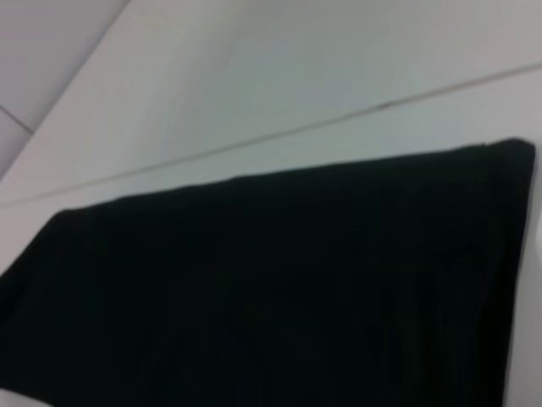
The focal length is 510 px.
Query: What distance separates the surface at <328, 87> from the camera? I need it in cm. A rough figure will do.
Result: 47 centimeters
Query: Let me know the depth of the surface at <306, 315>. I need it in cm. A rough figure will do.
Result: 32 centimeters
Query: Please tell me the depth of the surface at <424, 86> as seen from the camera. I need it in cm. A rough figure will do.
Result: 39 centimeters
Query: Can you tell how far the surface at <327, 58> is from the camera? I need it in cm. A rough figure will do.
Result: 50 centimeters
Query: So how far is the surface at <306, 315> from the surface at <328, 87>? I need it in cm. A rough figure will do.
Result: 23 centimeters
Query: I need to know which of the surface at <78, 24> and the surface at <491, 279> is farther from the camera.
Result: the surface at <78, 24>
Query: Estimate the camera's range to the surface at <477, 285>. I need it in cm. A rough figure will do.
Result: 27 centimeters
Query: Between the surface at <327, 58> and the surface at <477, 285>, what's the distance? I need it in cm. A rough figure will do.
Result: 31 centimeters
